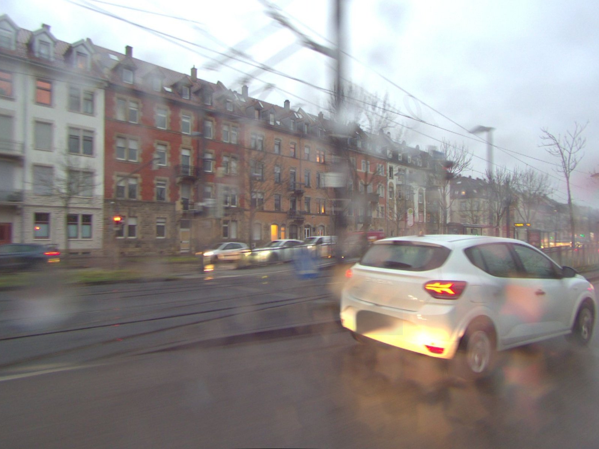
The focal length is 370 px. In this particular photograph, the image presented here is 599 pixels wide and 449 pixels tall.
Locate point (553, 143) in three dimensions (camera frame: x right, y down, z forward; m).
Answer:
(11.30, -3.46, 17.11)

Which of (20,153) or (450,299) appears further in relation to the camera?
(20,153)

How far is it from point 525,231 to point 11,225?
58465mm

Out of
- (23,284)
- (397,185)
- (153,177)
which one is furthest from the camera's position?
(397,185)

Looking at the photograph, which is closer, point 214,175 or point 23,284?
point 23,284

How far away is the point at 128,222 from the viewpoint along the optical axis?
33.8m

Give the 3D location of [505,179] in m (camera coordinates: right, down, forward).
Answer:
(21.24, -4.50, 39.39)

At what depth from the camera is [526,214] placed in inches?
1977

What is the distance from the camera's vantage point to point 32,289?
33.0ft

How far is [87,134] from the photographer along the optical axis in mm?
31350

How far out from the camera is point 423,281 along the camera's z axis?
3.68 metres

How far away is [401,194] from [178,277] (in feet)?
193

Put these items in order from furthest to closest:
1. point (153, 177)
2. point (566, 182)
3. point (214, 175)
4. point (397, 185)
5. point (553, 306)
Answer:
point (397, 185), point (153, 177), point (566, 182), point (214, 175), point (553, 306)

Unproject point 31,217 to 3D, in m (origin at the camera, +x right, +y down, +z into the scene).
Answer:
(-21.32, -0.54, 28.19)

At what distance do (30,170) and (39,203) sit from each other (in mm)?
2588

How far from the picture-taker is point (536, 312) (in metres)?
4.67

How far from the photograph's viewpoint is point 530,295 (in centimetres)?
468

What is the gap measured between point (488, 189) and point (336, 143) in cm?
618

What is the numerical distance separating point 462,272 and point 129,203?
113ft

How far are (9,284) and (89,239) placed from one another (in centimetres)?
2331

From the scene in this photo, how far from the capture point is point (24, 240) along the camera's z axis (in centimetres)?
2776

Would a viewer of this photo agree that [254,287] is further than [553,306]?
Yes

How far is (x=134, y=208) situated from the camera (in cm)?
3393
